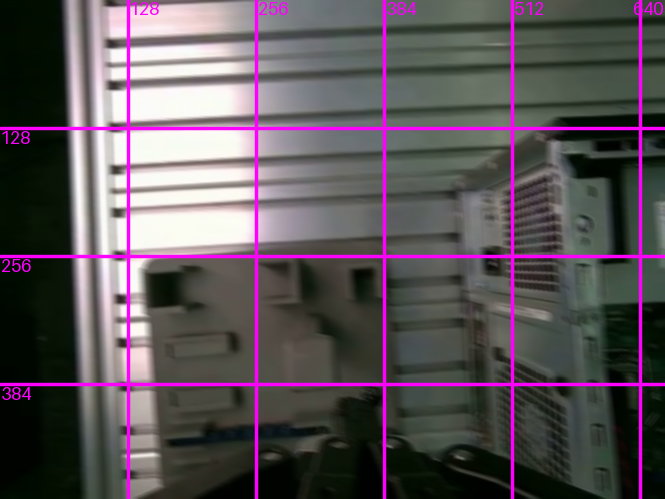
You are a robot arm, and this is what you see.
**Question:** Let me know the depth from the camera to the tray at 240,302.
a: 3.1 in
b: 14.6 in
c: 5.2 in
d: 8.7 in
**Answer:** b

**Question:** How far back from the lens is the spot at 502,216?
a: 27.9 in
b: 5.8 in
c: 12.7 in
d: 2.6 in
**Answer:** c

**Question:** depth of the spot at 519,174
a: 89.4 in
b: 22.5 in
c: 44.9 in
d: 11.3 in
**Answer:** d

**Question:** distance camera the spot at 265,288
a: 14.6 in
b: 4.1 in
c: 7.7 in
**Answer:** a

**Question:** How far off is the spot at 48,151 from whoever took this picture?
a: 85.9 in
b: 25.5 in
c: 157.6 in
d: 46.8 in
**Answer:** d

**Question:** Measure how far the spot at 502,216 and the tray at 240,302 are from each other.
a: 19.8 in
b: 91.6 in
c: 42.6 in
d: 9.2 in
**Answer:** d

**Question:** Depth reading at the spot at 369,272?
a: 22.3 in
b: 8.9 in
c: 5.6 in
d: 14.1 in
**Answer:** d

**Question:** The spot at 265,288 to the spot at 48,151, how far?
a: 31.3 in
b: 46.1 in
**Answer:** b

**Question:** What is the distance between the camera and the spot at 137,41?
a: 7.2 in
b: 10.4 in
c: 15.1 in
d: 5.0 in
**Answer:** c

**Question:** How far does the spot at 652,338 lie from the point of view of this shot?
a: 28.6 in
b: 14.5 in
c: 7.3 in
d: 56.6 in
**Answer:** b

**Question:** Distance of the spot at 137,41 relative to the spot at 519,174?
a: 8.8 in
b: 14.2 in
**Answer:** b

